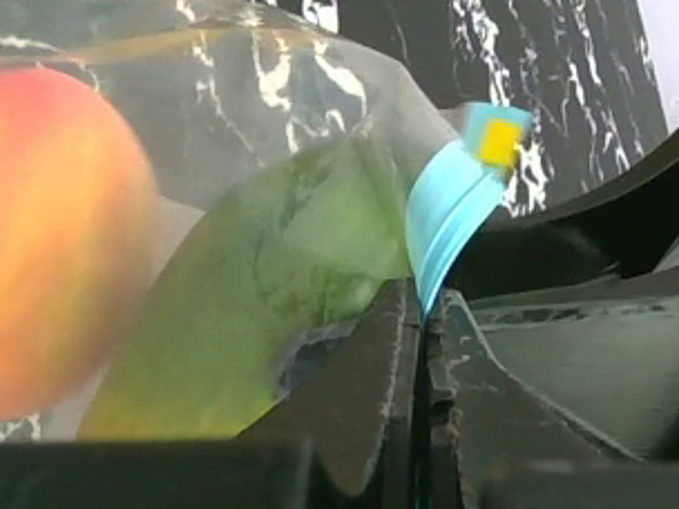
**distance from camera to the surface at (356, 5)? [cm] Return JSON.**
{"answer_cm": 39.8}

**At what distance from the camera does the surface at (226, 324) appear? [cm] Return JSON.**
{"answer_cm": 15.3}

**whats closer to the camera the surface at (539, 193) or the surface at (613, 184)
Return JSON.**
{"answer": "surface at (613, 184)"}

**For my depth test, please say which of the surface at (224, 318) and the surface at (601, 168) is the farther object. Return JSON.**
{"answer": "surface at (601, 168)"}

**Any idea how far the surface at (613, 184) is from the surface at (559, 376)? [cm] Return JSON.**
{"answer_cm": 9.0}

